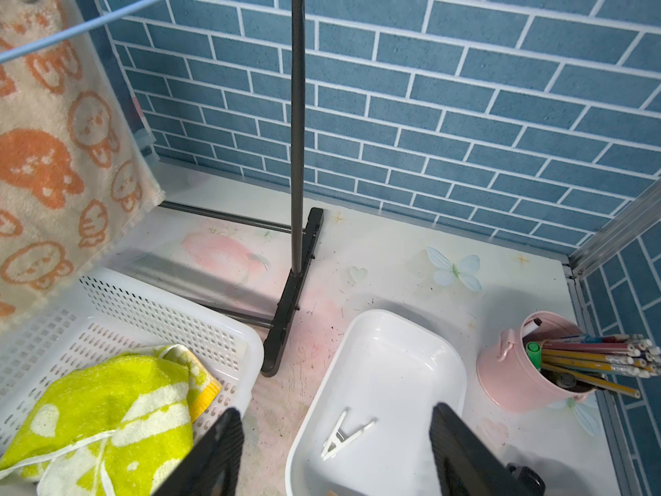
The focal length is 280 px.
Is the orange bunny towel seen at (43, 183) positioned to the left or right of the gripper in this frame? left
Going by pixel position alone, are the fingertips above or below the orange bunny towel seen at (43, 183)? below
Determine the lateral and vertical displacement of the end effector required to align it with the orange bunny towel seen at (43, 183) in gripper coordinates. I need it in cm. left: 28.8, then up: 2.6
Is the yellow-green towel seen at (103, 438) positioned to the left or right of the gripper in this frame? left
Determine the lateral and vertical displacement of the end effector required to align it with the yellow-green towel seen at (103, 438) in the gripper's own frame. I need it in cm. left: 25.7, then down: 22.3
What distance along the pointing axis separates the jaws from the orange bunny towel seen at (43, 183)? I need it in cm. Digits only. 21.3
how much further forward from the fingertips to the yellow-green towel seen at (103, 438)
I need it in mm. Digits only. 131
